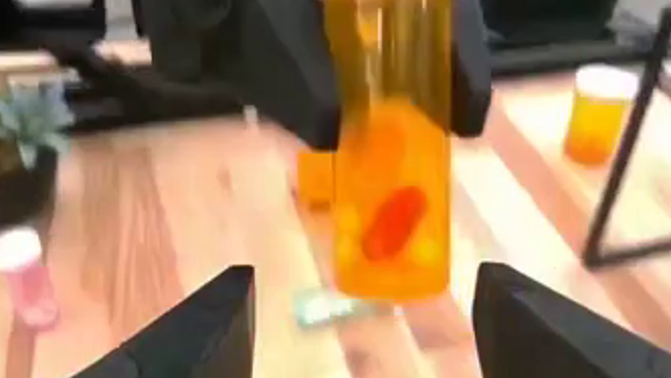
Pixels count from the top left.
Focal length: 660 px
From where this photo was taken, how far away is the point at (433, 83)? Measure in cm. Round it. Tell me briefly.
The camera is separated from the point at (433, 83) by 11 centimetres.
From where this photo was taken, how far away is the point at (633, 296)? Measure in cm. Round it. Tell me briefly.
The camera is separated from the point at (633, 296) by 42 centimetres.
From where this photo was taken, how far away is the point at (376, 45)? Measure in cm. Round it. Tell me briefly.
The camera is separated from the point at (376, 45) by 10 centimetres.
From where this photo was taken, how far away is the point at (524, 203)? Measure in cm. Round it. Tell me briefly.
The camera is separated from the point at (524, 203) by 49 centimetres.
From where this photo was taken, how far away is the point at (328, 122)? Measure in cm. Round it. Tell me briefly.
The camera is separated from the point at (328, 122) by 11 centimetres.
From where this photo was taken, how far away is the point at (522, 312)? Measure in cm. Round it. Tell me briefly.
The camera is separated from the point at (522, 312) by 9 centimetres.
